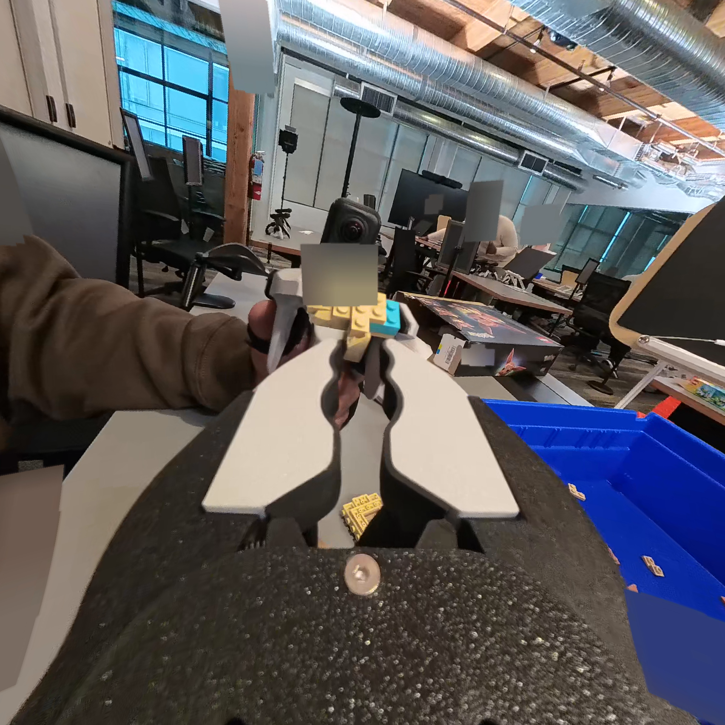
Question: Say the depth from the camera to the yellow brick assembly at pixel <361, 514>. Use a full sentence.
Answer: The yellow brick assembly at pixel <361, 514> has a depth from the camera of 24.8 centimetres.

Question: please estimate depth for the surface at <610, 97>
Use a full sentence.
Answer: The surface at <610, 97> sits 413.7 centimetres from the camera.

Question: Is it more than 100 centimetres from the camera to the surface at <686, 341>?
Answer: No

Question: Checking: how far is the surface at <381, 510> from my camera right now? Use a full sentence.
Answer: The camera sees the surface at <381, 510> at a depth of 25.0 centimetres.

